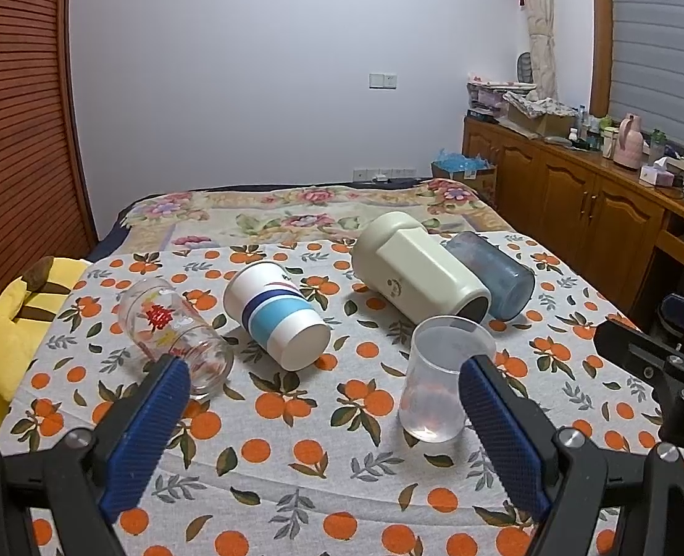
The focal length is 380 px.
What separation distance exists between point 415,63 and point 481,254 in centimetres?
209.5

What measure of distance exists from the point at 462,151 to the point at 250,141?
54.94 inches

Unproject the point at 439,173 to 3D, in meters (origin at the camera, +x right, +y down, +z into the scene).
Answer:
(0.563, -0.595, 2.076)

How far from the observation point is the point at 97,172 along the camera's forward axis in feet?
6.269

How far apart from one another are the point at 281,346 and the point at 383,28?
2206 mm

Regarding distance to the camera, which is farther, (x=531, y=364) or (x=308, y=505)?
(x=531, y=364)

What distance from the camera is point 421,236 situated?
1.229ft

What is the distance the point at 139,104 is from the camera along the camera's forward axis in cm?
178.2

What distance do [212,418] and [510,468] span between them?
0.243 metres

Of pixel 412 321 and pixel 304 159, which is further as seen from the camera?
pixel 304 159

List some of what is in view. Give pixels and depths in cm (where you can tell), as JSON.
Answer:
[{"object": "blue tumbler", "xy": [493, 269], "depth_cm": 37.5}, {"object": "cream mug", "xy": [419, 272], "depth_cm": 34.2}, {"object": "printed glass", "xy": [175, 334]}, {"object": "clear plastic cup", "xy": [444, 380]}, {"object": "striped paper cup", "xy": [277, 315], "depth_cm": 30.0}, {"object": "orange-print cloth", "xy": [305, 538], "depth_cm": 19.1}]

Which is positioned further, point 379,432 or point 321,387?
point 321,387

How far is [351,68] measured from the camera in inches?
77.66

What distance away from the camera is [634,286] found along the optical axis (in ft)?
3.868

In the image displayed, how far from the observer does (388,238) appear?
0.374 m

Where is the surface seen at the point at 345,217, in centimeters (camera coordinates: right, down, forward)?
(1.2, -20.5, 128.5)

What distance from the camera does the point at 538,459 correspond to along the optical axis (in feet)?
0.223

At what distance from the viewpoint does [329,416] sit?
0.278 meters
